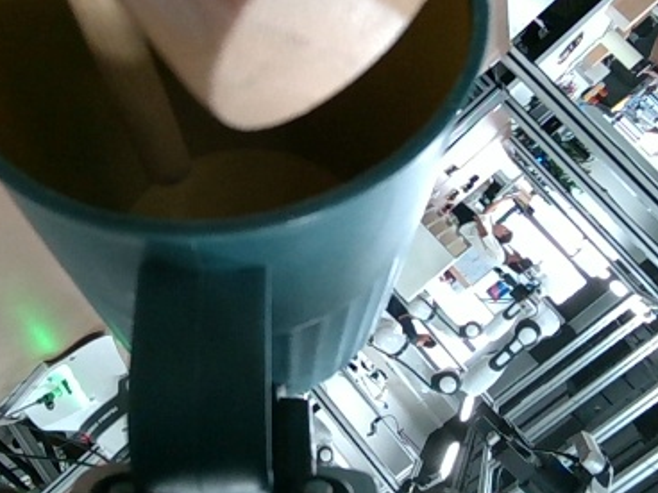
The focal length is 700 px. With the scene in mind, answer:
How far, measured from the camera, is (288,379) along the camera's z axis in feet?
0.463

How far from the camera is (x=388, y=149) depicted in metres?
0.150

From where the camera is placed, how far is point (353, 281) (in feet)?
0.368

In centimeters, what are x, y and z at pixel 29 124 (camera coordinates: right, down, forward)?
(-5.4, -2.2, 12.0)

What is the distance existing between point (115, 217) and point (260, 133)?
101 mm

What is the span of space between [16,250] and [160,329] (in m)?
0.709

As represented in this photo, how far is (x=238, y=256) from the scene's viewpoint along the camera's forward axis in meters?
0.092

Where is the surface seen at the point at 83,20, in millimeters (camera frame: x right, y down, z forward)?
(-41, -38, 112)

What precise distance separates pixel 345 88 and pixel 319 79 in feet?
0.233

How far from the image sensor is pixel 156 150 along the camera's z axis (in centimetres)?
15.5

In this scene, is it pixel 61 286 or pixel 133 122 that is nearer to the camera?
pixel 133 122

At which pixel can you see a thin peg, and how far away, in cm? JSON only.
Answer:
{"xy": [109, 65], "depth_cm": 12.2}

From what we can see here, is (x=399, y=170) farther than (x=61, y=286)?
No

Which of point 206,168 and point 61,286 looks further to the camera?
point 61,286

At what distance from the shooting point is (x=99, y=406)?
3.838 feet

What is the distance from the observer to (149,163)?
0.531ft

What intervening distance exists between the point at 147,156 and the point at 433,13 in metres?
0.075

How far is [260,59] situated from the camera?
7.4cm

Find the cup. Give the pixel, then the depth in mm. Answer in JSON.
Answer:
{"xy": [320, 249], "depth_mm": 96}
